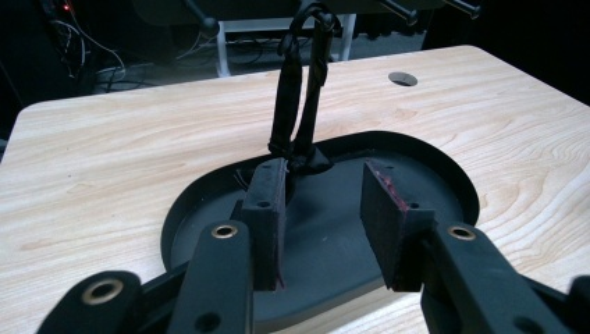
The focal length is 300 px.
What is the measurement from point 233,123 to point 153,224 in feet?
0.548

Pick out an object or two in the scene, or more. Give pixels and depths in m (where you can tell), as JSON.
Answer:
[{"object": "black looped strap", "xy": [299, 105]}, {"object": "tray", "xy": [423, 149], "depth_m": 0.345}]

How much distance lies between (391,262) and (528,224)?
12.36 inches

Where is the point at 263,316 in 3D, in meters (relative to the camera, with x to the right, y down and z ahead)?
(-0.024, 0.112, 0.226)

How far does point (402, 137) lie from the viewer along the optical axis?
1.140 ft

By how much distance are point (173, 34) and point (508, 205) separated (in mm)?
1910

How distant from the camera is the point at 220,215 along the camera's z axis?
289mm

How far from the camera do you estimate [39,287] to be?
0.232 metres

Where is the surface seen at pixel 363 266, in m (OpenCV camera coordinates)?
(0.059, 0.086, 0.262)

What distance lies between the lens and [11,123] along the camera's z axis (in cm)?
113.3

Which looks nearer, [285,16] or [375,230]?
[375,230]

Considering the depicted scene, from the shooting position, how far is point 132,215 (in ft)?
0.932

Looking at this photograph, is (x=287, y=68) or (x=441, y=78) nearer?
(x=287, y=68)

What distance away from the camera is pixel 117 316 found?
4.9 centimetres

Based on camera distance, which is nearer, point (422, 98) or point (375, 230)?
point (375, 230)

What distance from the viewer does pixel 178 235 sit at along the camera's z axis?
0.270 meters

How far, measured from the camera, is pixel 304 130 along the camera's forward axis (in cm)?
26.8

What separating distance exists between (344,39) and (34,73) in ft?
4.961
